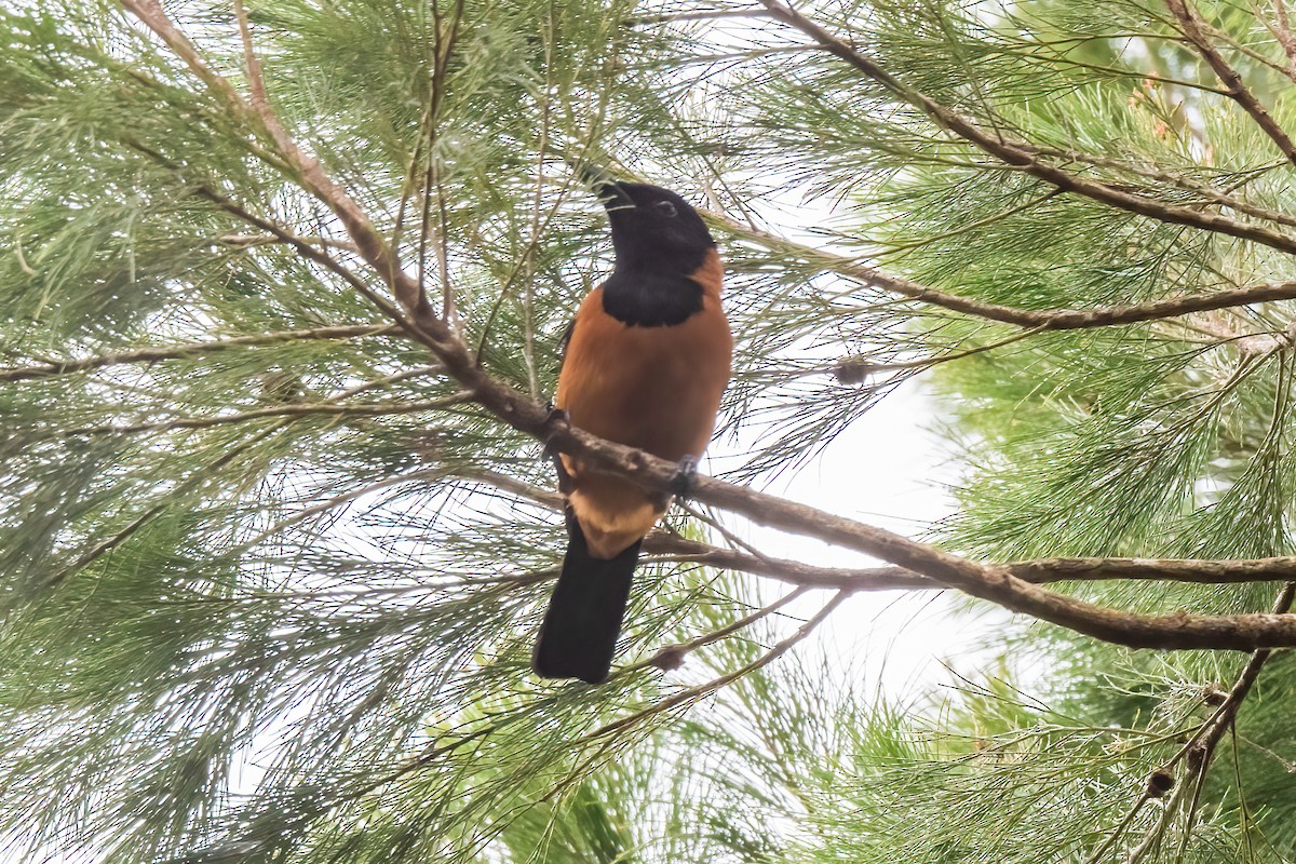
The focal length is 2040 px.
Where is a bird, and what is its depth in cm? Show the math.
Pixel: (636, 406)
Opposite edges: (575, 677), (675, 196)
Size in the image = sqrt((675 - 575)^2 + (677 - 196)^2) = 491 px
Physical size: about 22.0 cm
Depth = focal length * physical size / size in the image = 2040 * 22.0 / 491 = 91.4 cm
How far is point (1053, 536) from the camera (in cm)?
94.8
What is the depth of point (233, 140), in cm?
69.0
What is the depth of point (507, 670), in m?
0.91
